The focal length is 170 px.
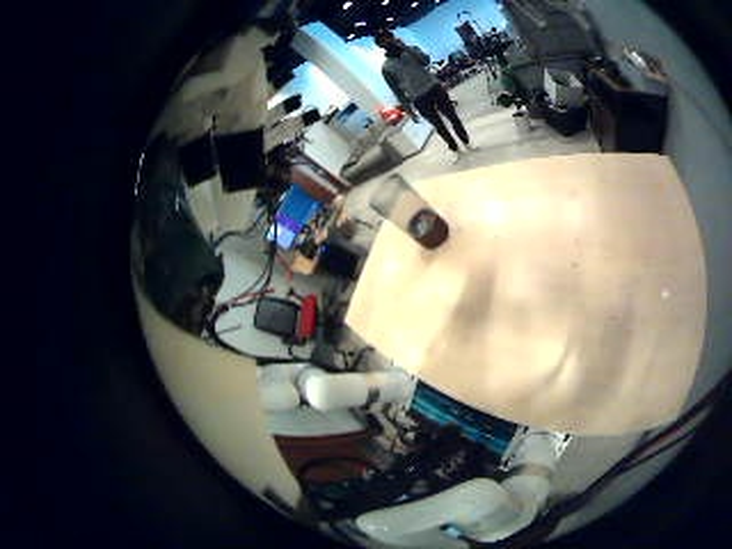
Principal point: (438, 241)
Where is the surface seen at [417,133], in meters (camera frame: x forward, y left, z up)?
(2.584, 0.367, 1.815)

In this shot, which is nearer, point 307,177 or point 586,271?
point 586,271

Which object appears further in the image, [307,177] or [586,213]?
[307,177]

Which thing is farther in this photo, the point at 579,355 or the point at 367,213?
the point at 367,213

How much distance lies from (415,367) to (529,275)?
0.405 m

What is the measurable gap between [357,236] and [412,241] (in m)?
2.095

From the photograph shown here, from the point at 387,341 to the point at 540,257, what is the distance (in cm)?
53.7

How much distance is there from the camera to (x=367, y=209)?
9.254 ft

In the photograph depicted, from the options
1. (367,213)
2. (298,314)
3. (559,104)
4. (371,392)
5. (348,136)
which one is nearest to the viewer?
(371,392)

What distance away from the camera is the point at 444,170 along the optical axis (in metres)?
2.088

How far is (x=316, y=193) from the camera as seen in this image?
131.70 inches

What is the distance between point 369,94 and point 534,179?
149.92 inches

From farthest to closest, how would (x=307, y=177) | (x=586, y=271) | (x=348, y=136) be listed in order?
(x=348, y=136) → (x=307, y=177) → (x=586, y=271)

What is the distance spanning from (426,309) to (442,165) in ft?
6.792

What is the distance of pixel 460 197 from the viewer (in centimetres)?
63.0

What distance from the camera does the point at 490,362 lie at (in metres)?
0.336

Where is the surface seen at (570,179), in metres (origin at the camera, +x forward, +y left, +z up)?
(0.412, -0.390, 0.184)

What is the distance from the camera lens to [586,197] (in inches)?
14.42

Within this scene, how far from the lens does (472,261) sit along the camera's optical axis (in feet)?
1.598

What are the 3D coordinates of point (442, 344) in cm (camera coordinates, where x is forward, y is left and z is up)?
(41.9, -0.9, -27.6)

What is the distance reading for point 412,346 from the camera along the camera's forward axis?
1.517 feet

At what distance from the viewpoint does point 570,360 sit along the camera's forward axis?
248mm

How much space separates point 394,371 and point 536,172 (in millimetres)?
800
